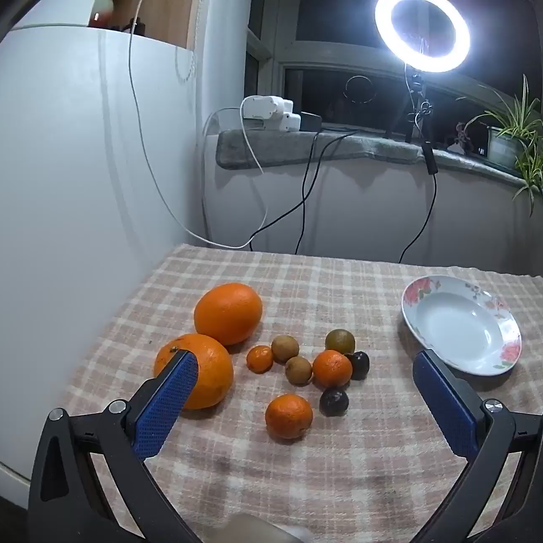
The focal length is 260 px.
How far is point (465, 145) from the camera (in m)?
0.951
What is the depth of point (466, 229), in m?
0.534
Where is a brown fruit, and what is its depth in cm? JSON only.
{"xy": [298, 368], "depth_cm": 22.9}
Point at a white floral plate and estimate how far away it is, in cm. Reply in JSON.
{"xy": [469, 327], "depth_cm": 29.3}
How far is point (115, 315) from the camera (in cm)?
28.1
